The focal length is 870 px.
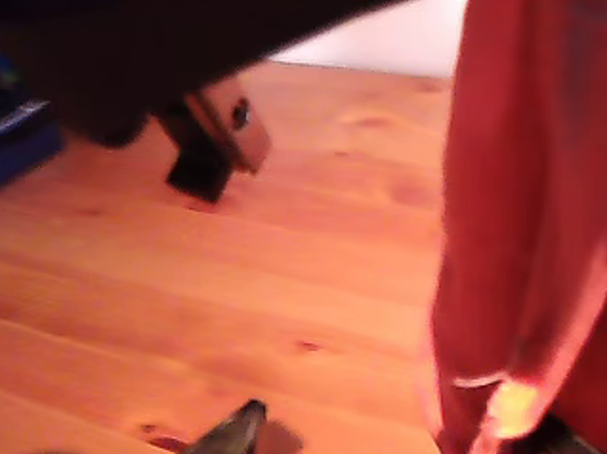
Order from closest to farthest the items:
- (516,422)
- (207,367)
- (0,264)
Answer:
(516,422), (207,367), (0,264)

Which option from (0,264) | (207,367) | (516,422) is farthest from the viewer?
(0,264)

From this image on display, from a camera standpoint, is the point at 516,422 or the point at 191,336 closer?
the point at 516,422

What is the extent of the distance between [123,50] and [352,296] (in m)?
0.439

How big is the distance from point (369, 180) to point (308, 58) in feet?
0.756

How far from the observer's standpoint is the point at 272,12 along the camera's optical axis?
0.096m

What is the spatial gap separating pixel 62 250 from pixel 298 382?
250 millimetres

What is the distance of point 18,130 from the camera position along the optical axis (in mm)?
769

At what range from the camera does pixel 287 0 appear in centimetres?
9.4

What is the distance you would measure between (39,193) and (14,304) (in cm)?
15.0

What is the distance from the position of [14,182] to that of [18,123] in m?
0.052

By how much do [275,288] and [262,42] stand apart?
0.460m

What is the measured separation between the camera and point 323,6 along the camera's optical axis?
0.094 m

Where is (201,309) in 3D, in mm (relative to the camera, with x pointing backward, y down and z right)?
(-555, 53, -64)

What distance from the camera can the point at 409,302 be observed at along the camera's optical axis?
517 millimetres

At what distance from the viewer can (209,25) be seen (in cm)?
9.8

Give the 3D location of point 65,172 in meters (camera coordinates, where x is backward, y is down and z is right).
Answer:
(-0.751, -0.046, -0.198)

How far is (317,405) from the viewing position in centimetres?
46.3

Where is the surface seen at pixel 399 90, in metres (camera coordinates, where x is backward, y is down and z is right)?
(-0.756, -0.120, 0.084)

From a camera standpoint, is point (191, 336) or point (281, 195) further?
point (281, 195)

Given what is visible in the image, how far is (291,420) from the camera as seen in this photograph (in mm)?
457

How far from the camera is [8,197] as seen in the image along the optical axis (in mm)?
735
